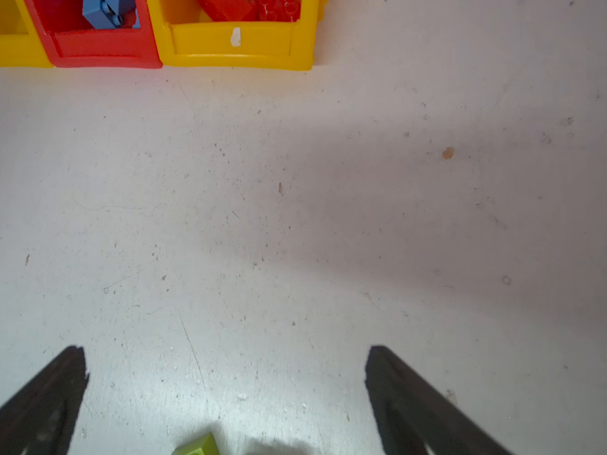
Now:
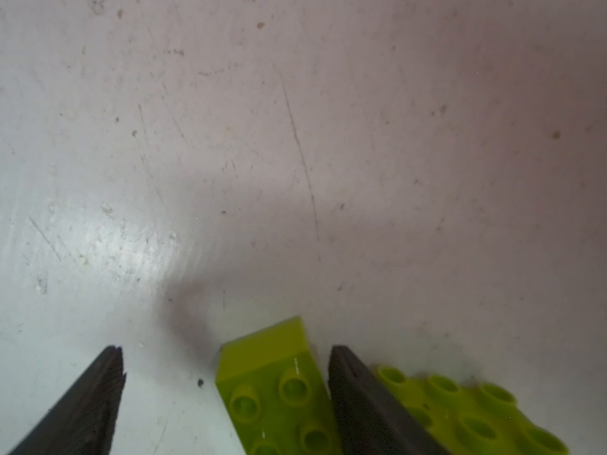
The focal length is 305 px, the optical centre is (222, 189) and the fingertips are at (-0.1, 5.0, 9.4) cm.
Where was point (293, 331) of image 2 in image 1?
[208, 437]
